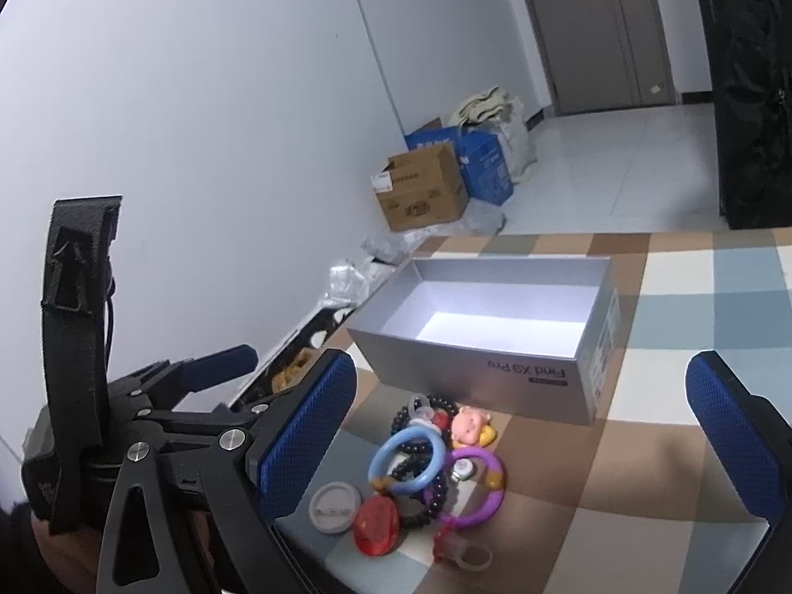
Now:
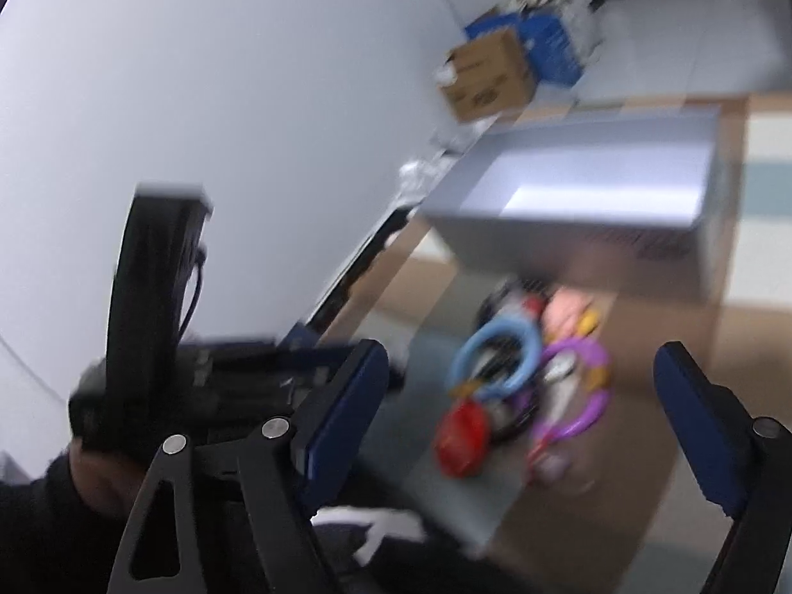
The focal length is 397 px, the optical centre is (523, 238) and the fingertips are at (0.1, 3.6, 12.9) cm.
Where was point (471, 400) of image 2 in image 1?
[386, 493]
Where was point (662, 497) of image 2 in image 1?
[549, 575]
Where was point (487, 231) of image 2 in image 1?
[404, 350]
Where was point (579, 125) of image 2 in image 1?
[493, 260]
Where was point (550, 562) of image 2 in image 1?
out of view
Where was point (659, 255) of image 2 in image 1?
[547, 382]
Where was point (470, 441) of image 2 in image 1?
[383, 527]
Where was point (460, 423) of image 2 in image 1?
[375, 512]
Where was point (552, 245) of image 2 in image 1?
[459, 368]
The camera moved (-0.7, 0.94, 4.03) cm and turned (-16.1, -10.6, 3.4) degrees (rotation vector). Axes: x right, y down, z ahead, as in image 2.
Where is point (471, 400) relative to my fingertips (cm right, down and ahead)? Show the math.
In image 1: (386, 493)
Lens distortion: too large to triangulate
Depth by eye ≈ 18.3 cm
Right of the camera ≈ -2.6 cm
Down from the camera ≈ 8.0 cm
Offset = (right, down, depth) - fingertips = (-2.6, 8.0, 18.3) - (0.1, 3.6, 12.9) = (-2.7, 4.4, 5.4) cm
Between the fingers? no
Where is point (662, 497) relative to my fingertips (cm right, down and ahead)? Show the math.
In image 1: (549, 575)
Lens distortion: too large to triangulate
Depth by eye ≈ 12.7 cm
Right of the camera ≈ 5.6 cm
Down from the camera ≈ 10.4 cm
Offset = (right, down, depth) - fingertips = (5.6, 10.4, 12.7) - (0.1, 3.6, 12.9) = (5.5, 6.8, -0.2) cm
Between the fingers? no
